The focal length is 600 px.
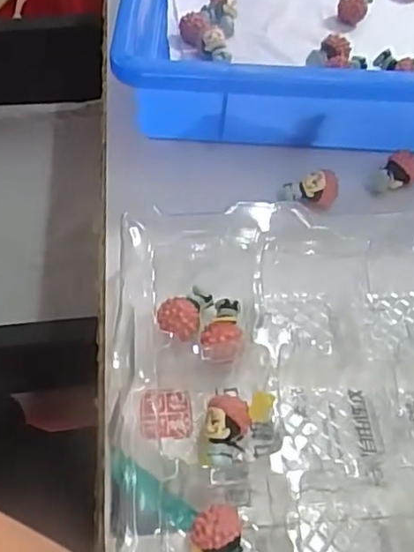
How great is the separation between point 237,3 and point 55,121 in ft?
1.297

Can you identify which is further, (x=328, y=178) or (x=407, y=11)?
(x=407, y=11)

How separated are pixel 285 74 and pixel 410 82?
0.064 meters

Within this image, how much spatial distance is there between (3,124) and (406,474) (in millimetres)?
658

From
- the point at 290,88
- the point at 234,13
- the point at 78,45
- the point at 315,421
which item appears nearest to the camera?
the point at 315,421

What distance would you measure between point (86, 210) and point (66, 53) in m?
0.188

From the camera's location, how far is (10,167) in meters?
0.728

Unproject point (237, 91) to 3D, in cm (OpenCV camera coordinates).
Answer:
(1.6, -9.6, 31.3)

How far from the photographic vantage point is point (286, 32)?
430 millimetres

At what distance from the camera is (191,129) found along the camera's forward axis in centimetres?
35.4

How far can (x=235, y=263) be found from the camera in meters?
0.303

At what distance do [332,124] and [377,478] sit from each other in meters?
0.195

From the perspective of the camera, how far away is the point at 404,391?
278 mm

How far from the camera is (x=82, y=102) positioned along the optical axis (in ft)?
2.528

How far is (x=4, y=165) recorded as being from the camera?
0.729 metres

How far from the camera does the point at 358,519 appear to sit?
24.5cm

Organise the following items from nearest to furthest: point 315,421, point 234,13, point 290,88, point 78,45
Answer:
point 315,421, point 290,88, point 234,13, point 78,45

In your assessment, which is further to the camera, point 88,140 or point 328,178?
point 88,140

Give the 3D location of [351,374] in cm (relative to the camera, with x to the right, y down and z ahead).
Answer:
(6.7, 4.6, 28.0)

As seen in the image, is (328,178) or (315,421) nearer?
(315,421)

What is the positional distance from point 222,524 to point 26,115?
26.28 inches

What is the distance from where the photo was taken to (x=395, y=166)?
0.342 meters

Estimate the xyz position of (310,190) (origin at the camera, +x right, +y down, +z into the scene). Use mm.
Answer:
(56, -47, 329)
